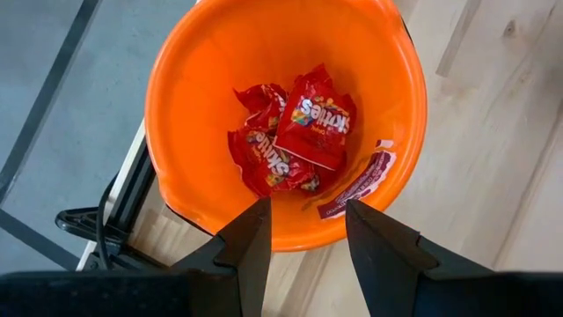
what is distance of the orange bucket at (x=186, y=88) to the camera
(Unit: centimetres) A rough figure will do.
20

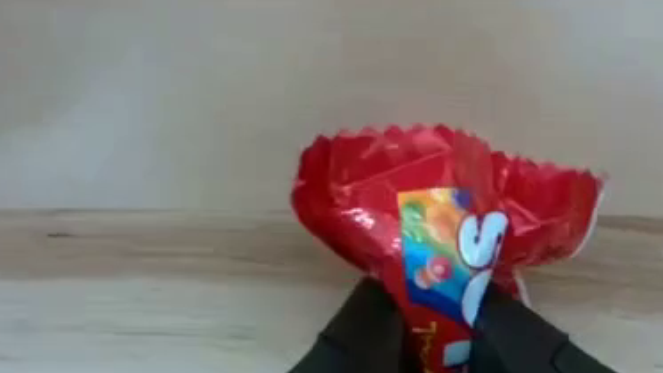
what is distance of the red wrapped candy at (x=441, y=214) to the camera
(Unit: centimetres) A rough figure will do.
8

